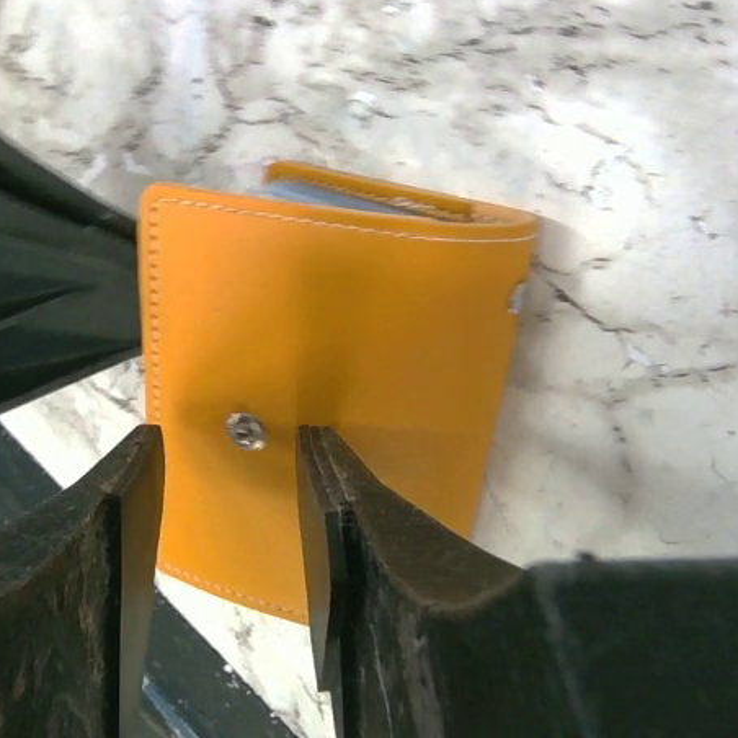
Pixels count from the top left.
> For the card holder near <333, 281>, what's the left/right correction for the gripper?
0.020 m right.
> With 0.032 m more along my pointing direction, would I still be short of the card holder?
No.
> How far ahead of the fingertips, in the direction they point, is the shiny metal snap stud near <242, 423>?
Roughly 0.006 m.
